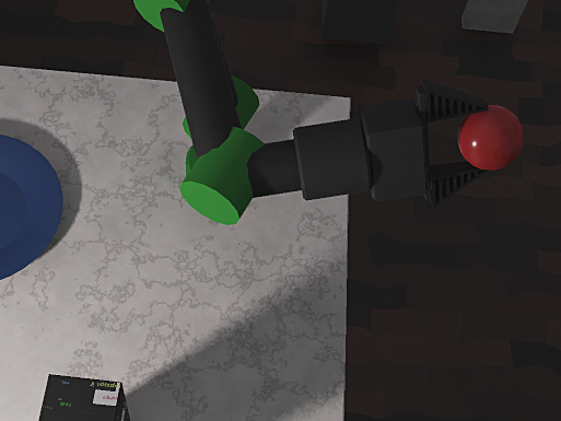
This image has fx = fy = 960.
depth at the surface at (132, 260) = 1.24 m.
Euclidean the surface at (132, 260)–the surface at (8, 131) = 0.26 m.
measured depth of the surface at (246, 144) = 0.93 m.
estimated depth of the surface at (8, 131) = 1.31 m.
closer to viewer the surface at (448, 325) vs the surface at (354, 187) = The surface at (354, 187).
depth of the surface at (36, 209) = 1.25 m.
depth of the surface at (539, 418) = 2.02 m.
